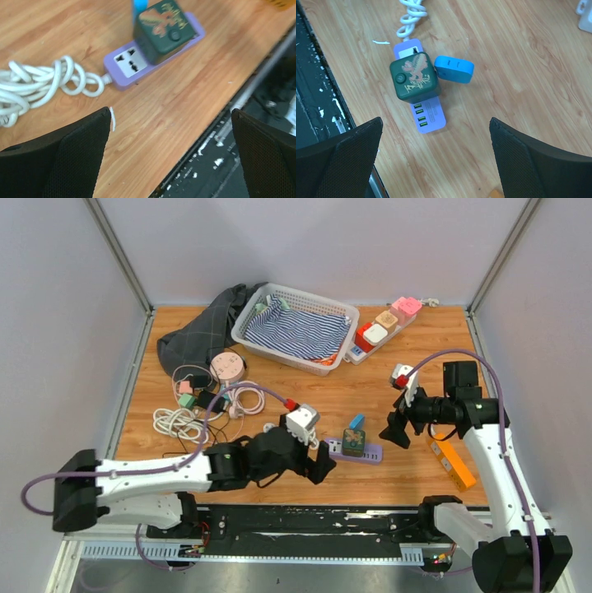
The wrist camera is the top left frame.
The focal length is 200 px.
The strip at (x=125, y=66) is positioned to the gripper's left.
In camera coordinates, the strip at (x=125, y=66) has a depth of 27.3 centimeters.
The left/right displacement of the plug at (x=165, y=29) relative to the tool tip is 0.8 centimeters to the left.
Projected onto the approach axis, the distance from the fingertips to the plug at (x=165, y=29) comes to 12.1 centimeters.
